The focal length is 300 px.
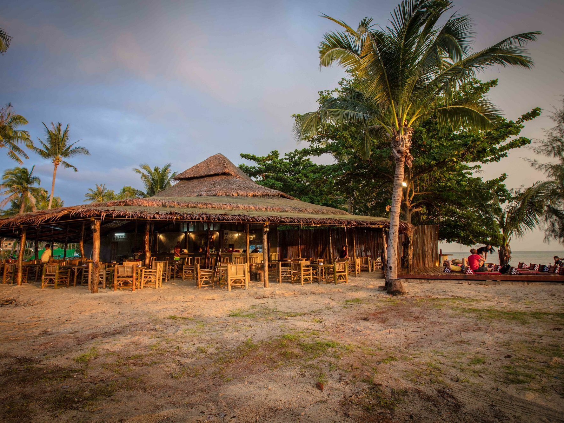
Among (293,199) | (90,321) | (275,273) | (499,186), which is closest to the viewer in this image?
(90,321)

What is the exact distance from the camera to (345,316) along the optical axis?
6.06 m

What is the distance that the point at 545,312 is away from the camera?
20.2ft

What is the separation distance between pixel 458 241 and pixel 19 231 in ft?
70.3

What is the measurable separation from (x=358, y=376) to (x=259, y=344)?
1.61 m

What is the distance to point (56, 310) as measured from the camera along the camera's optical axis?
21.3ft

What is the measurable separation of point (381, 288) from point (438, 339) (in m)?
4.58

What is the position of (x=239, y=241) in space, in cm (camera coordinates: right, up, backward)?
(-227, -161, -1564)

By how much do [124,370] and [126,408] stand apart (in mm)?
948

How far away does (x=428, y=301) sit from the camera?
7.38 m

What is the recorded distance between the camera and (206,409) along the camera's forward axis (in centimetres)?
267

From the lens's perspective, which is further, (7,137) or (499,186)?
(7,137)

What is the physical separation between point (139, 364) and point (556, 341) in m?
5.83

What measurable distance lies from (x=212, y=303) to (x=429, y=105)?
8.38 m

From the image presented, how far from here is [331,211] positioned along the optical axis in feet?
50.7

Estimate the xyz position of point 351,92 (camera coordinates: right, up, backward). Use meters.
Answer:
(2.41, 4.12, -10.29)

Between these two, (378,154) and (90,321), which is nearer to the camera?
(90,321)

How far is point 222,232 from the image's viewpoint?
14649mm

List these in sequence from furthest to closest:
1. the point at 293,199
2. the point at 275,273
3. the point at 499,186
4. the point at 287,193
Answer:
1. the point at 287,193
2. the point at 293,199
3. the point at 499,186
4. the point at 275,273

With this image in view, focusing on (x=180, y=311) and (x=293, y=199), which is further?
(x=293, y=199)

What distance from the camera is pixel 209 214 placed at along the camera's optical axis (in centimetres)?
954

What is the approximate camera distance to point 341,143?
16.3 m

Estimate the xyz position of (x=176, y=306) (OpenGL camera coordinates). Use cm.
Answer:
(-251, -225, -695)
